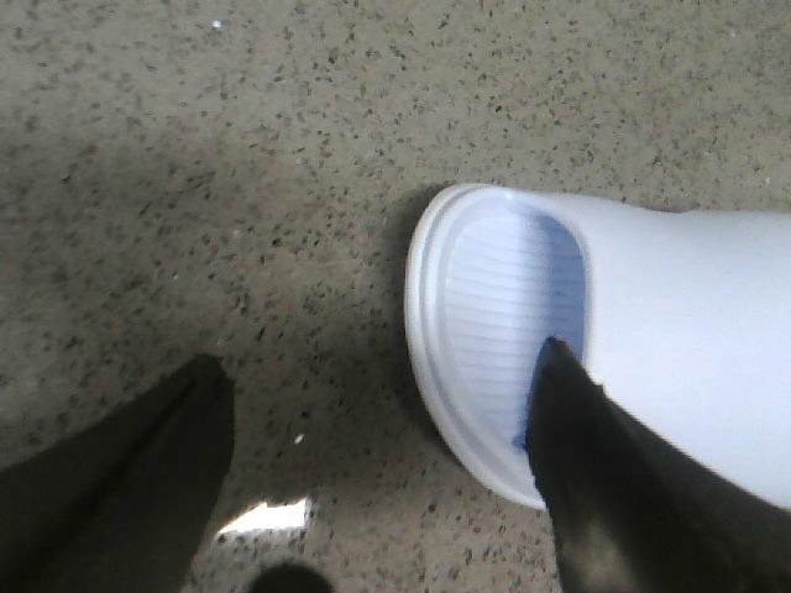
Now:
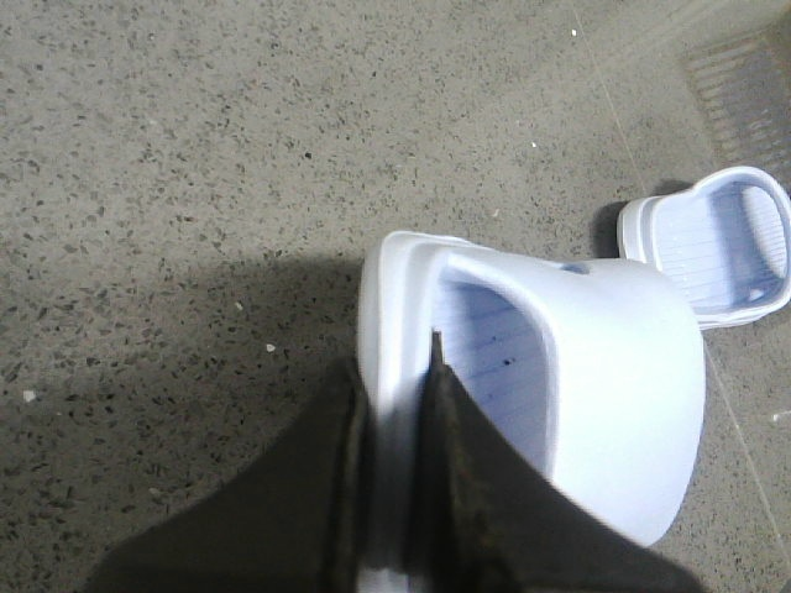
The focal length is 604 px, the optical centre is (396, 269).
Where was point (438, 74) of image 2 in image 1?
out of view
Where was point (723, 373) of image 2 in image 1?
out of view
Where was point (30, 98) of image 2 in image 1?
[595, 102]
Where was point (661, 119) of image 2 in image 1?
out of view
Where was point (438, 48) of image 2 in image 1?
out of view
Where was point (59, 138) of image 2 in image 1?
[608, 138]
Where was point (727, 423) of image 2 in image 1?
out of view
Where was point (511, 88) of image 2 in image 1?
out of view
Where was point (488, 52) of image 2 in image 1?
out of view
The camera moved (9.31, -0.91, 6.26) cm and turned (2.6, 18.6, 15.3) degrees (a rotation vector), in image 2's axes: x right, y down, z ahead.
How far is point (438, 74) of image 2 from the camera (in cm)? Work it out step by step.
In image 1: out of view, so can't triangulate
Estimated depth: about 31.7 cm
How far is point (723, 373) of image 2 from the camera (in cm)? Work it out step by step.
In image 1: out of view, so can't triangulate
Estimated depth: about 39.2 cm
